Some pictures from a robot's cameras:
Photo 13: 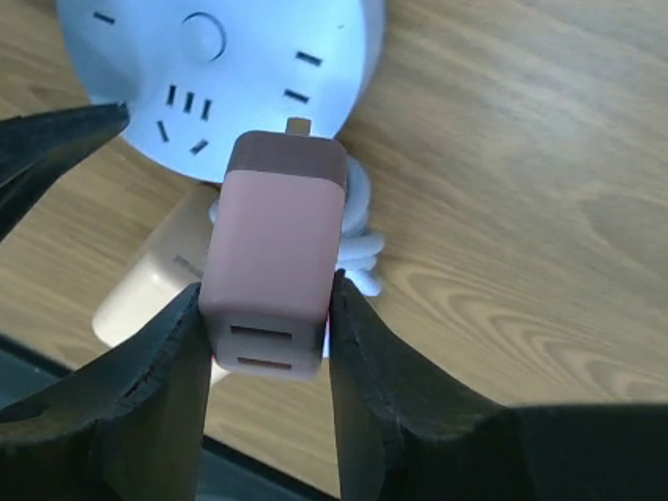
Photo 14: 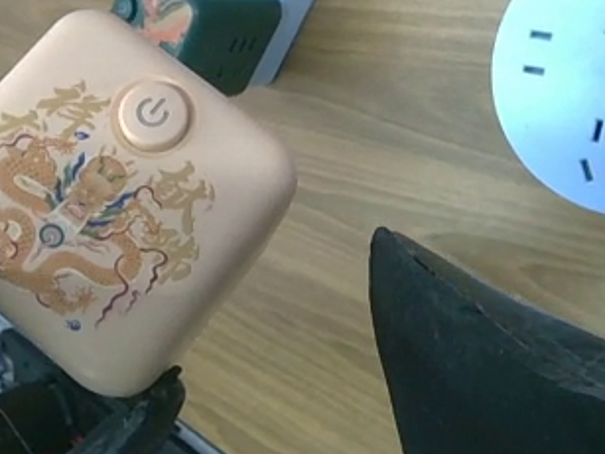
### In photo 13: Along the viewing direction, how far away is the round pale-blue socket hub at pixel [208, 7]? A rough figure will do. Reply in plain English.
The estimated depth of the round pale-blue socket hub at pixel [208, 7] from the camera is 0.18 m.

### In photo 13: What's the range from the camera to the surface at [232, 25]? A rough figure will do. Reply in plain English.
The picture puts the surface at [232, 25] at a depth of 0.18 m.

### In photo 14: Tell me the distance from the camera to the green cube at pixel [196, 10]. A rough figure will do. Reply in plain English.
The distance from the camera to the green cube at pixel [196, 10] is 0.33 m.

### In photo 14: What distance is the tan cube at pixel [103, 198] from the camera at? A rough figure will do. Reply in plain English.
The tan cube at pixel [103, 198] appears at a camera distance of 0.13 m.

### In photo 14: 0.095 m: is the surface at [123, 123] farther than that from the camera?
yes

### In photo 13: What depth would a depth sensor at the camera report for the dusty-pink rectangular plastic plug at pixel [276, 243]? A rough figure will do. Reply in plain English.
The dusty-pink rectangular plastic plug at pixel [276, 243] lies at roughly 0.13 m from the camera.

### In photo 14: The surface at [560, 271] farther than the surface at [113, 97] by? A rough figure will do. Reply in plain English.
The offset in depth of the surface at [560, 271] relative to the surface at [113, 97] is 0.20 m.

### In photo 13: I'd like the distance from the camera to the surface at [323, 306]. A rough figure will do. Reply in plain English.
The scene depth at the surface at [323, 306] is 0.12 m.

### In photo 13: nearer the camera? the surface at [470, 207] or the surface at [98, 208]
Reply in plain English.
Of the surface at [470, 207] and the surface at [98, 208], the one in front from the camera's view is the surface at [470, 207].

